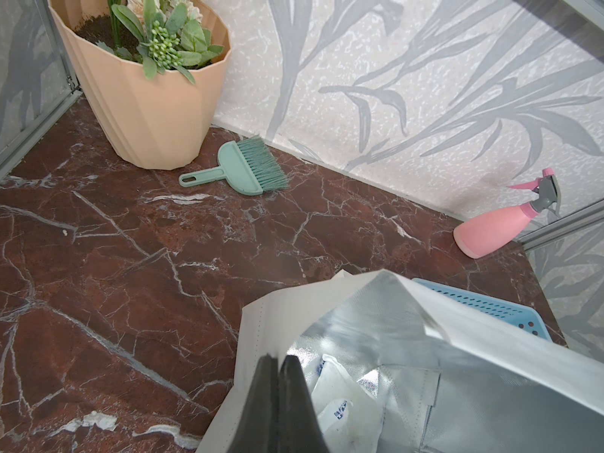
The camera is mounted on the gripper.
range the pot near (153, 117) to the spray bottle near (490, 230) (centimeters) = 68.4
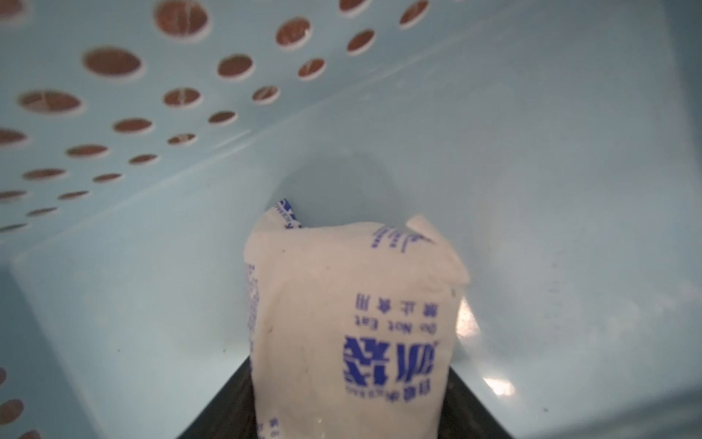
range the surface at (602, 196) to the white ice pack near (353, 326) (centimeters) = 9.5
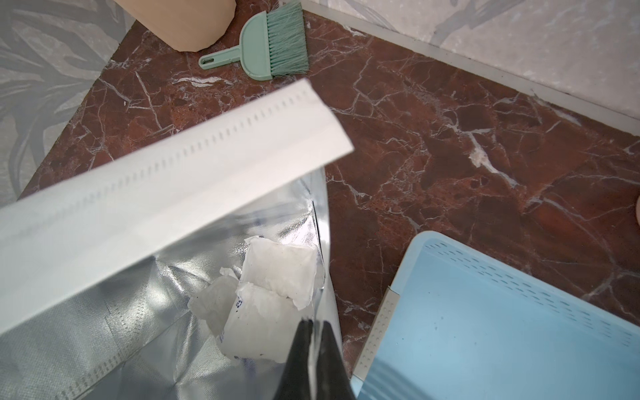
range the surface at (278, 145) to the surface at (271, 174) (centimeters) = 0.9
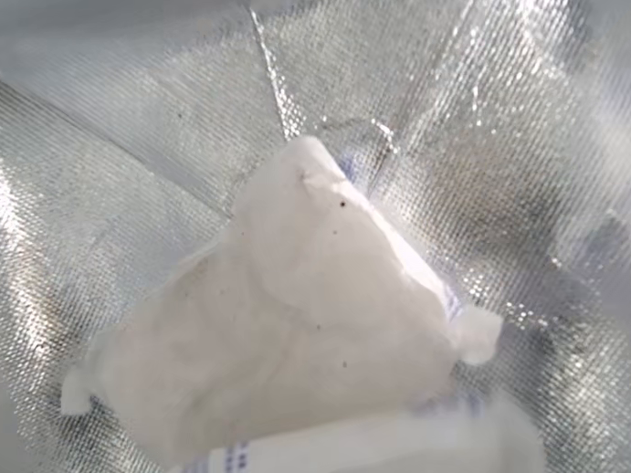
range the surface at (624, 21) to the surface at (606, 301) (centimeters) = 6.4
